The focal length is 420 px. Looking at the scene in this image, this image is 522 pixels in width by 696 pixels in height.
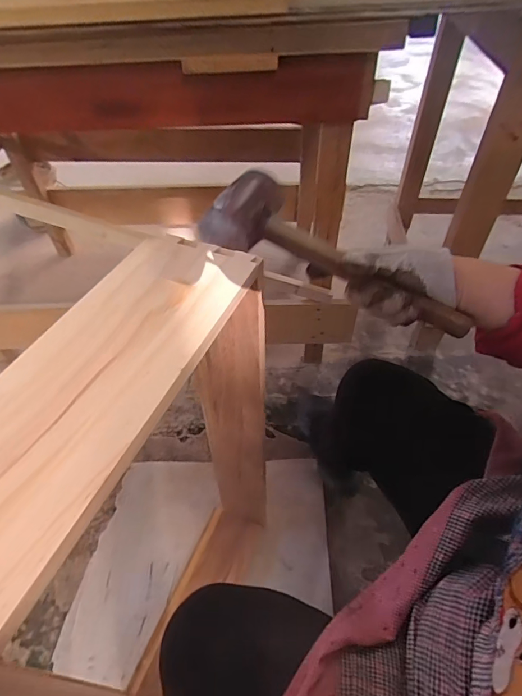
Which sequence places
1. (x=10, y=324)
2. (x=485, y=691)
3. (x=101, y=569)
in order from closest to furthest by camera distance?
(x=485, y=691)
(x=101, y=569)
(x=10, y=324)

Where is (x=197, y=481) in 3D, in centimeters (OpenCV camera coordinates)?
(-14.5, 30.6, 95.7)

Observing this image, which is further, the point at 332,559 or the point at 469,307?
the point at 332,559

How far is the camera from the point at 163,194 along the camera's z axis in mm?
1513

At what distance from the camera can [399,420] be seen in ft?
1.954

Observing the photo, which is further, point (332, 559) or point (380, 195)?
point (380, 195)

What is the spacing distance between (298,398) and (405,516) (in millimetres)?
541

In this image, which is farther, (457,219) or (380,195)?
(380,195)

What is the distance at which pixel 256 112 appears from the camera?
0.702 m

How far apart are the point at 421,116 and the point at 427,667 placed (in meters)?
1.223

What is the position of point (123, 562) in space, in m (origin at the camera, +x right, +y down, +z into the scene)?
(-0.275, 0.430, 0.836)

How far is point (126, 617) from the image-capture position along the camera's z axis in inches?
31.26

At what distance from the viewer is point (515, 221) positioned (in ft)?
5.292

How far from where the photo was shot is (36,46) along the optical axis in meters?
0.619

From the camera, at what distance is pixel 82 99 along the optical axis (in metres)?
0.695

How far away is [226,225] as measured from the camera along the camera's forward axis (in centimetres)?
42.4

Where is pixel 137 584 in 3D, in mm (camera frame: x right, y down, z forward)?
(-244, 469, 826)

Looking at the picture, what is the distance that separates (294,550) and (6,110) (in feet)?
3.391

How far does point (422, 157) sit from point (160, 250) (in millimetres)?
1178

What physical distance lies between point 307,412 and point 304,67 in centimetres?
70.2

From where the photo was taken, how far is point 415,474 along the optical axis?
1.985 ft

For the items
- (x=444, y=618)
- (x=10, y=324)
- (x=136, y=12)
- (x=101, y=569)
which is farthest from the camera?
(x=10, y=324)

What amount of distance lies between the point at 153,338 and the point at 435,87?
1.140 meters
